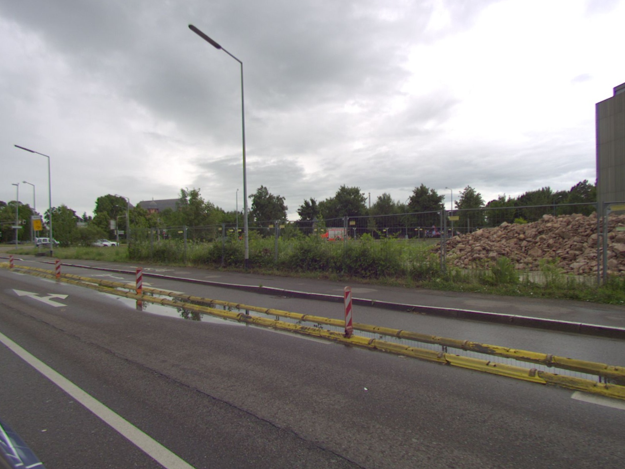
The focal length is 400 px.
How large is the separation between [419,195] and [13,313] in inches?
2768

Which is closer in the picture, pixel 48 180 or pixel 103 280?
pixel 103 280

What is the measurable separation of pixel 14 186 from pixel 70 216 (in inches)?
342

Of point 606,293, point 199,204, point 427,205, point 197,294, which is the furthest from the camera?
point 427,205

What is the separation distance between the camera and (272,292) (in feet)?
37.1

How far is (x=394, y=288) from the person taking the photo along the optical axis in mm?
10743

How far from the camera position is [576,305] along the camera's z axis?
304 inches

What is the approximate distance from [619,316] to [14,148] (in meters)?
39.5

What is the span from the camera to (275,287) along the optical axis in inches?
462

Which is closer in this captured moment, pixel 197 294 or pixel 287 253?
pixel 197 294

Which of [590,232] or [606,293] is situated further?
[590,232]

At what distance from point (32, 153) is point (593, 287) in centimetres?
3882

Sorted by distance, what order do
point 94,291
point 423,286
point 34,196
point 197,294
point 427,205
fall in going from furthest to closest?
point 427,205
point 34,196
point 94,291
point 197,294
point 423,286

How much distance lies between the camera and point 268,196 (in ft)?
239

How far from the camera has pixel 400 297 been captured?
9.33 meters

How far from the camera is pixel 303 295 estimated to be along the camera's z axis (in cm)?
1044

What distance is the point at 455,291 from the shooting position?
9.76 m

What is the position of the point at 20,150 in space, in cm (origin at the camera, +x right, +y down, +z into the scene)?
(-2358, -666, 3252)

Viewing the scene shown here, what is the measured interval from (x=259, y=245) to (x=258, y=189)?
188 feet

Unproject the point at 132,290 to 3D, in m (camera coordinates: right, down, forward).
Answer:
(-5.49, 1.66, 12.28)

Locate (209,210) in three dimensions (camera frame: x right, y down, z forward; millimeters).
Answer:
(-8478, -1909, 33028)

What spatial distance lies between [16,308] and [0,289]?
487 centimetres

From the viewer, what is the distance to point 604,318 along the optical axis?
658 centimetres
